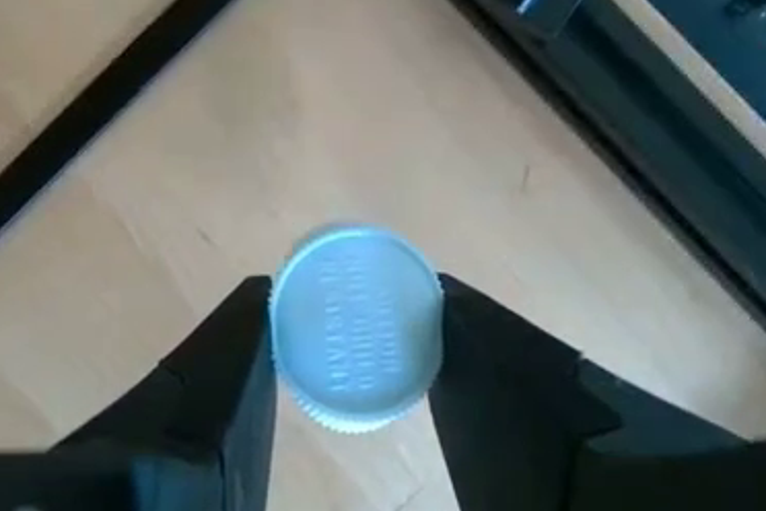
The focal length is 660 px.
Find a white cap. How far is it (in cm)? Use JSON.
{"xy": [359, 293], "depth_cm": 9.2}
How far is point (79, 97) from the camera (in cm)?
16.9
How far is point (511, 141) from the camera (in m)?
0.167
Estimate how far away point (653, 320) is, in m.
0.163
